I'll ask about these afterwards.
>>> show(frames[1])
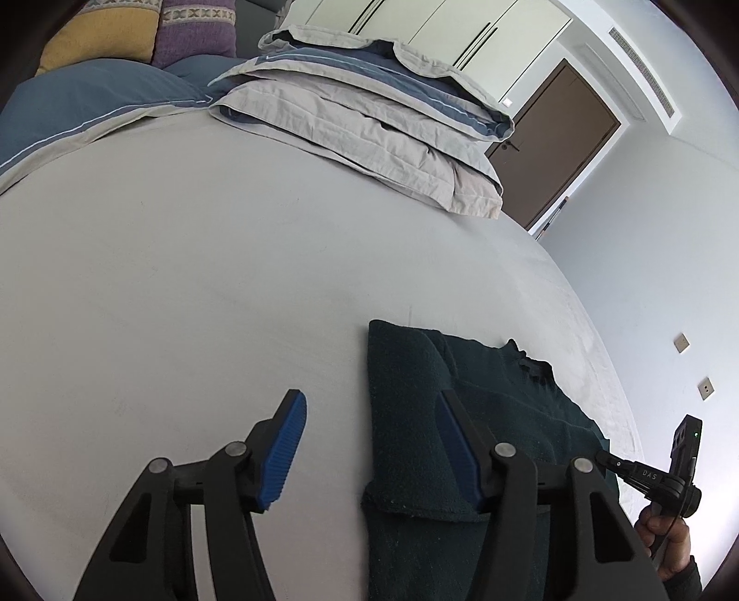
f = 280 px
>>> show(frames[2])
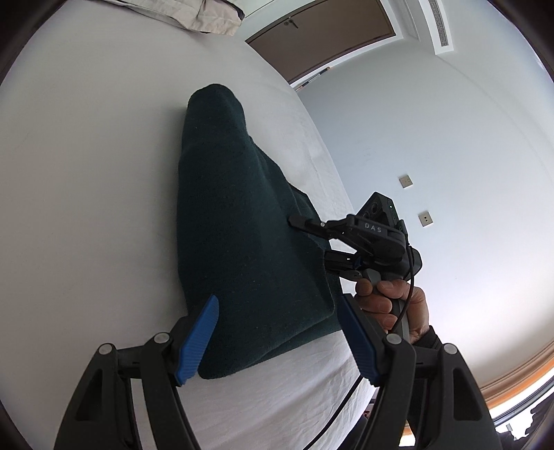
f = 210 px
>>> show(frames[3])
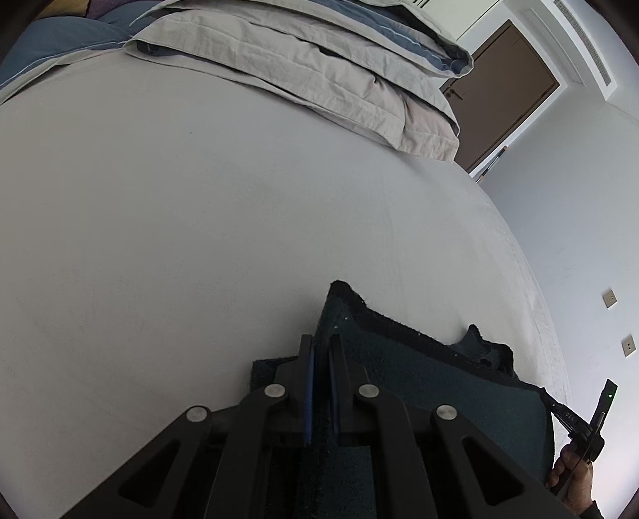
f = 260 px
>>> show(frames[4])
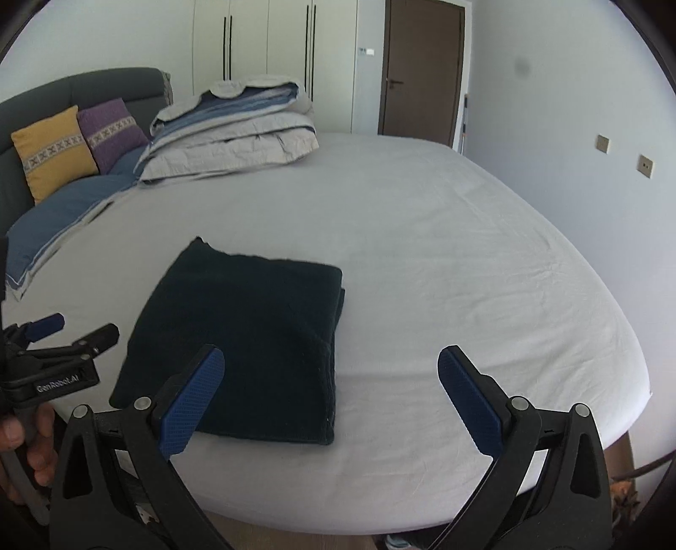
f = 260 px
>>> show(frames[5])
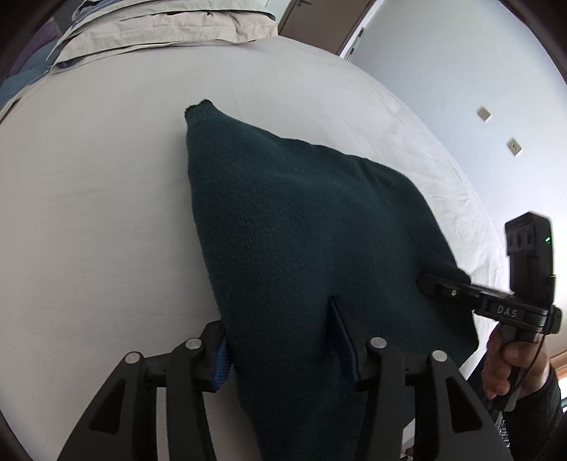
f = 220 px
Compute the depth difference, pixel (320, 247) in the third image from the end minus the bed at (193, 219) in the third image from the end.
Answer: 4.6 cm
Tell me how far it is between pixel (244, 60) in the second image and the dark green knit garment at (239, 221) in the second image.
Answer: 73.4 cm
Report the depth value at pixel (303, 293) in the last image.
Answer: 12.0 cm
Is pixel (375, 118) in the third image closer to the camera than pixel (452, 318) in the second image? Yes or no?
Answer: yes
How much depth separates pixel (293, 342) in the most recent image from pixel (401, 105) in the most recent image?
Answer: 62.0 cm
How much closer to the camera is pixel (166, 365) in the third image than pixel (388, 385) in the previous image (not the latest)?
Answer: 19.4 cm
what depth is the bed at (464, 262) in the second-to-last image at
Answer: 49.2 cm
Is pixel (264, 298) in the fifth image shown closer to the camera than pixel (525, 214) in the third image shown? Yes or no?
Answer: yes
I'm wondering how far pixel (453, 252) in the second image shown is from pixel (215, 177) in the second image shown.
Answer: 156.6 cm
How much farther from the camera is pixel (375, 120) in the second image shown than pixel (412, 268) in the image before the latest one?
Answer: 111.4 cm
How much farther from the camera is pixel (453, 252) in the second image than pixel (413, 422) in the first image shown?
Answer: 89.5 cm
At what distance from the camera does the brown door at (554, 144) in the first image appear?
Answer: 197.3 cm
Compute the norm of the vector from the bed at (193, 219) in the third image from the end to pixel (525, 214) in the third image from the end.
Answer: 240.6 cm
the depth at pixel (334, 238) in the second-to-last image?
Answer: 52.8 cm
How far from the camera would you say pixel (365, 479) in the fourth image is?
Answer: 20.2 cm
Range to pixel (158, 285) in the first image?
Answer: 16.7 cm
